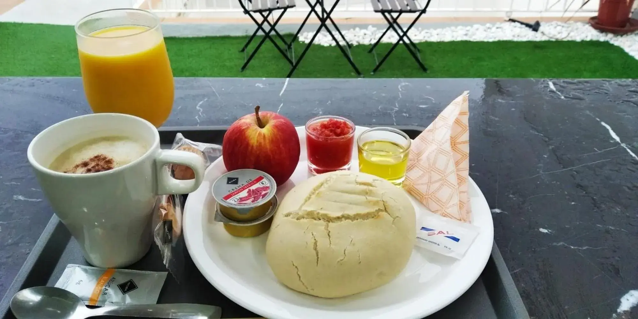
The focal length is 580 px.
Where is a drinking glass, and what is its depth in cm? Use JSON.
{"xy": [125, 63], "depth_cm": 47.3}
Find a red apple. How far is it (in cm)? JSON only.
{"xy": [262, 144], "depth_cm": 48.0}
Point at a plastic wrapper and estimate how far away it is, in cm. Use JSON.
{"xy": [175, 206], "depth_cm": 45.4}
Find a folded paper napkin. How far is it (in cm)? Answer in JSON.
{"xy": [442, 162], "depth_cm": 47.3}
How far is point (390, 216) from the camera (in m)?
0.401
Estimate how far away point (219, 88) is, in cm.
66.7
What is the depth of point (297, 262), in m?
0.384
